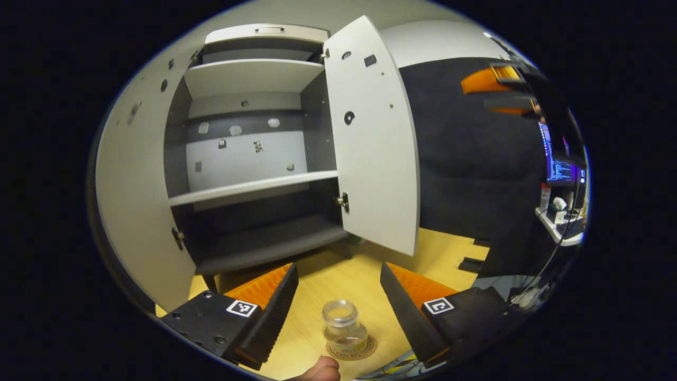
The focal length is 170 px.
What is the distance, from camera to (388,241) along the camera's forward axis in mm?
349

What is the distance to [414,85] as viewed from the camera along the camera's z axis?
850mm

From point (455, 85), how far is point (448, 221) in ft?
3.981

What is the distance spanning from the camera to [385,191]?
0.335m

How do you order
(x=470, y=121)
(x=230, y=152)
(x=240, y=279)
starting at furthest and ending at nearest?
(x=470, y=121), (x=230, y=152), (x=240, y=279)

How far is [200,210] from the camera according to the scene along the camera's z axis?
1.453ft

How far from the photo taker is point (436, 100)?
0.866 m

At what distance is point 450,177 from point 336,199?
917mm

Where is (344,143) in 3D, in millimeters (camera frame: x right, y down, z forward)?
(17, -145, 414)

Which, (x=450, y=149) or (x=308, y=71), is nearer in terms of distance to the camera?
(x=308, y=71)

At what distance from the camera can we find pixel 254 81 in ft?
1.454

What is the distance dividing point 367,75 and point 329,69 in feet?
0.638

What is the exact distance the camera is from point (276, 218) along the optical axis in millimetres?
606

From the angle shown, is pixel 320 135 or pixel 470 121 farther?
pixel 470 121

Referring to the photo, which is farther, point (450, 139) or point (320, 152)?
point (450, 139)

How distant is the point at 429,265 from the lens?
414 mm

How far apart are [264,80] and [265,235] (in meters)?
0.635

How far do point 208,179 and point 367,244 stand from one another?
0.654 m

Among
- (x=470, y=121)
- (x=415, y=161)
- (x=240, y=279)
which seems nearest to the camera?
(x=415, y=161)

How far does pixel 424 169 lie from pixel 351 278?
0.795 m

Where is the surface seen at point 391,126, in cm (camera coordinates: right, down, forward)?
(10.1, -14.3, 28.3)

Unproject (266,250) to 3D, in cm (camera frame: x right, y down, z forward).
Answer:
(-18.7, 16.9, 39.1)

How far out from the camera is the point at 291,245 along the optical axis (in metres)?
0.413
